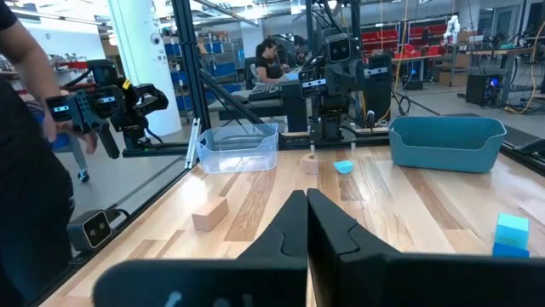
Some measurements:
- Someone facing the camera is told to glance toward the dark blue block at column 500, row 248. With 12 o'clock straight ahead, should they glance nearer 9 o'clock or 3 o'clock?
- 9 o'clock.
- From the camera's view, which way should the plain tan wood block at column 213, row 211 not be slid if it is meant to get closer to the dark blue block at column 500, row 248 sideways: left or right?
- Left.
